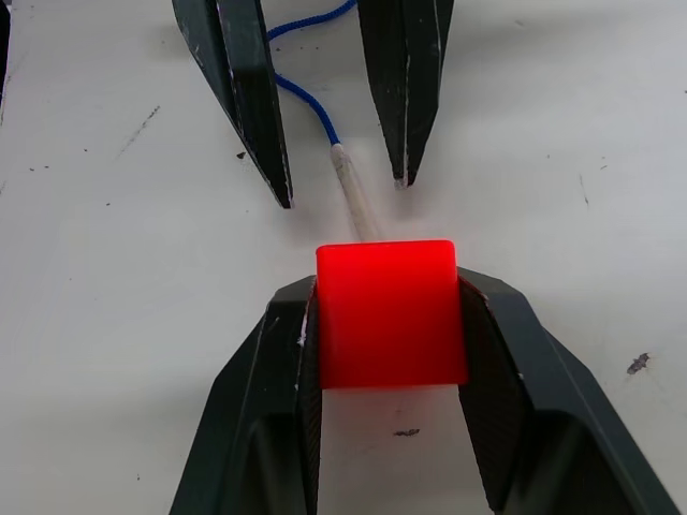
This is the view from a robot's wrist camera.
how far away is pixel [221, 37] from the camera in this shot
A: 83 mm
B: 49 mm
A
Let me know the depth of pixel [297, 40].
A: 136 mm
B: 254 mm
A
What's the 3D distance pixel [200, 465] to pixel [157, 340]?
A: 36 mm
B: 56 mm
B
